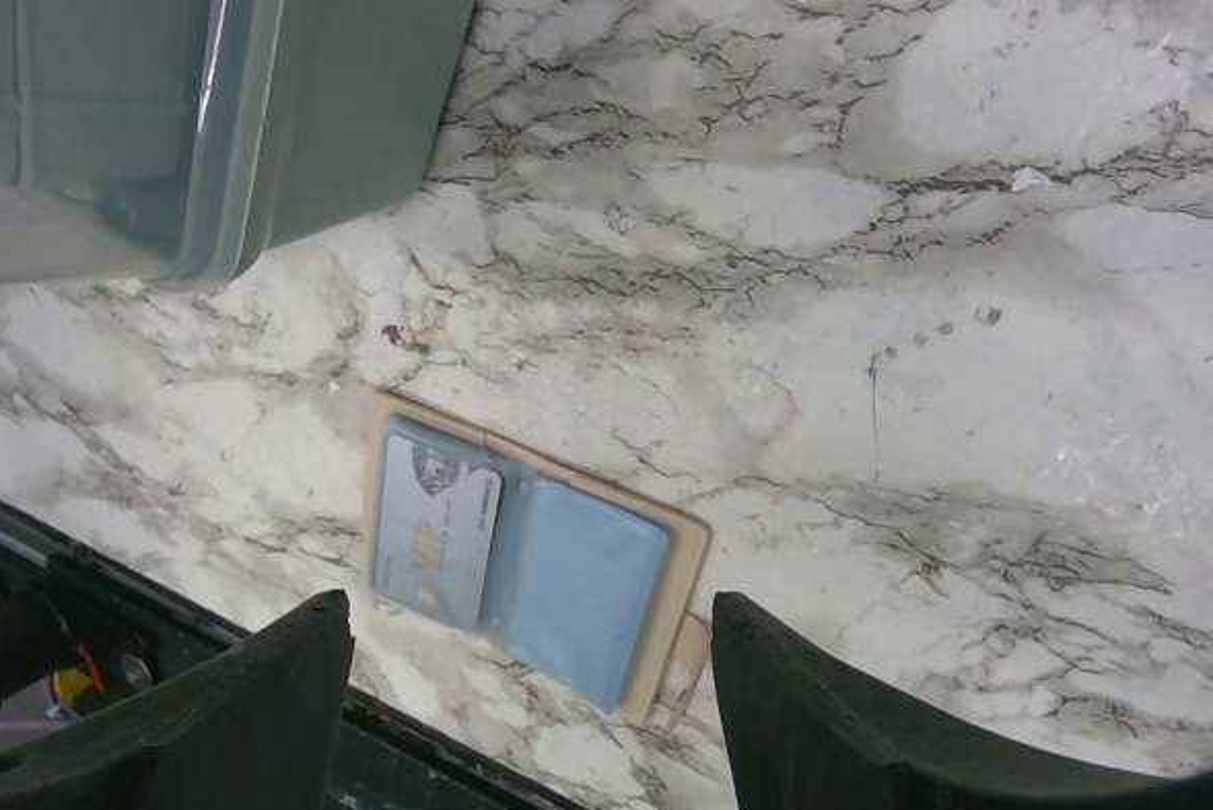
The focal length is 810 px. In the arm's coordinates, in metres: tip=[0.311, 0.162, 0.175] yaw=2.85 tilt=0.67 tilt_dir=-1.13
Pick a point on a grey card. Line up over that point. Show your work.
Grey card: pixel (437, 493)
Spot straight below the gripper: (762, 397)
Gap right in the picture ~ -0.133 m
Gap up in the picture ~ -0.052 m
Picture right, in the arm's axes = (cos(yaw), sin(yaw)) = (cos(2.85), sin(2.85)) = (-0.958, 0.287)
Picture up, in the arm's axes = (-sin(yaw), cos(yaw)) = (-0.287, -0.958)
Move = gap right * picture right + gap up * picture up = -0.133 * (-0.958, 0.287) + (-0.052) * (-0.287, -0.958) = (0.142, 0.012) m
New position = tip + move = (0.311, 0.162) + (0.142, 0.012) = (0.453, 0.174) m
Distance to move = sqrt(0.142**2 + 0.012**2) = 0.143 m
Lined up already (within 0.02 m)? 0.143 >= 0.02, so no
